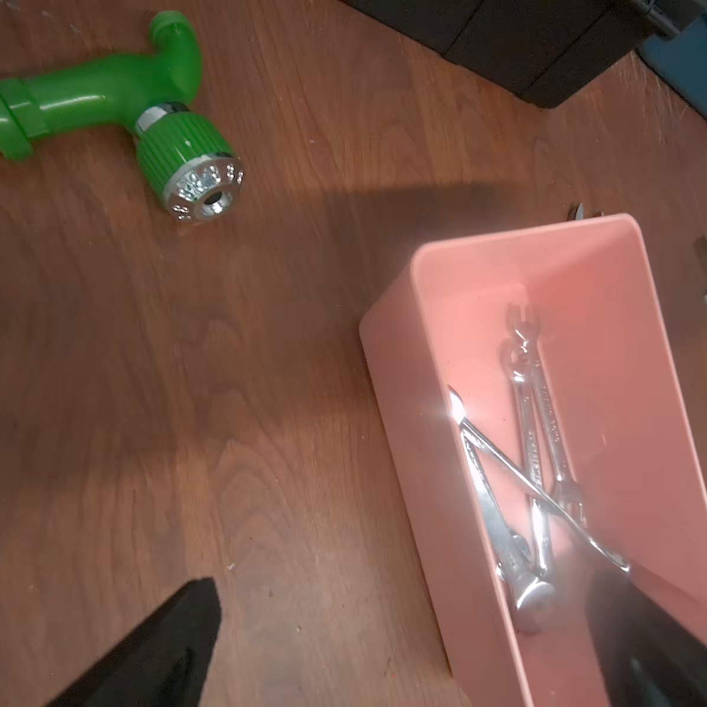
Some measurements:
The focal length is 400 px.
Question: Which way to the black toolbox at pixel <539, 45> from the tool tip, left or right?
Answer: Right.

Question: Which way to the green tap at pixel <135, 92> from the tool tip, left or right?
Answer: Left.

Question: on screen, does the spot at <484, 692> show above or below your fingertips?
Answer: Below.

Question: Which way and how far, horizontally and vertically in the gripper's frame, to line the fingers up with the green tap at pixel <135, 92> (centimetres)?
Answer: 11.5 centimetres to the left, 10.6 centimetres up.

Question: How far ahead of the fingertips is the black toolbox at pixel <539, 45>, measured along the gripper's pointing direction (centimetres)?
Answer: 25.9 centimetres.

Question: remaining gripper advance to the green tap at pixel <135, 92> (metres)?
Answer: 0.132 metres.

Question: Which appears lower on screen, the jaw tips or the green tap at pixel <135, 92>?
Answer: The jaw tips.

